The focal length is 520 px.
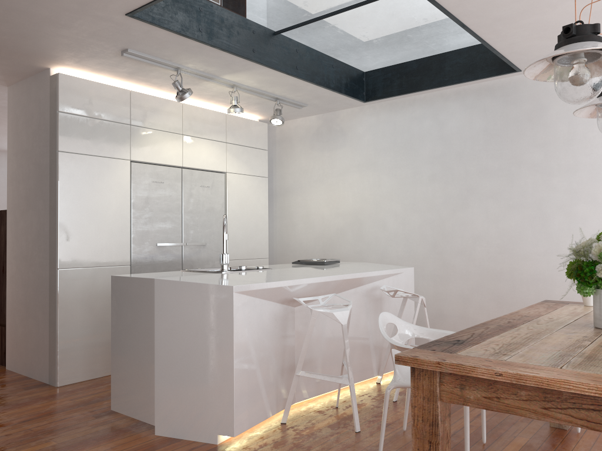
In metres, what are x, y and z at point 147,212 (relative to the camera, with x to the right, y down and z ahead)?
(-1.38, -0.11, 4.67)

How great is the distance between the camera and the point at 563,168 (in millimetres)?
4212

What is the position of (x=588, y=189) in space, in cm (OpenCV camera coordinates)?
(226, -28, 410)

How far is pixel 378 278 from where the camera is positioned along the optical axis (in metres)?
4.07

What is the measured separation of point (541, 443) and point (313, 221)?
3.43 m

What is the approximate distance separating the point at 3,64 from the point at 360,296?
10.8ft

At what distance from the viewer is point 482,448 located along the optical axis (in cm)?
277

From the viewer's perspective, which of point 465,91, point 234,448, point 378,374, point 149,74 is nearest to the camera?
point 234,448

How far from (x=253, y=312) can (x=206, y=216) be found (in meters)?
2.38

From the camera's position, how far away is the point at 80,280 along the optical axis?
417cm

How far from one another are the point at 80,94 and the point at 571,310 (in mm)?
3827

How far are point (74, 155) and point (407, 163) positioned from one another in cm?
299

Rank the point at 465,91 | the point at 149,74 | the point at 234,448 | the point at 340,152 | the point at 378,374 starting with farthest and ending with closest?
the point at 340,152 > the point at 465,91 > the point at 149,74 > the point at 378,374 > the point at 234,448

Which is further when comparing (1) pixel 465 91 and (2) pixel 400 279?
(1) pixel 465 91

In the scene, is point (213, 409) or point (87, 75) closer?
point (213, 409)

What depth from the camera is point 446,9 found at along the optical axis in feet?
10.3

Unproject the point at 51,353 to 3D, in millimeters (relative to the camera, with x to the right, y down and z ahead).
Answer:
(-1948, 998, 4070)

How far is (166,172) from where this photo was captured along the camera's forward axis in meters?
4.84

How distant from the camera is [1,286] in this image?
15.7 feet

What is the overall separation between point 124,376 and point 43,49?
238cm

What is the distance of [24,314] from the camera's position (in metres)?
4.38

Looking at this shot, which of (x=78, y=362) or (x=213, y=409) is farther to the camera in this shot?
(x=78, y=362)

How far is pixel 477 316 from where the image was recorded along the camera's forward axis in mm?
4640
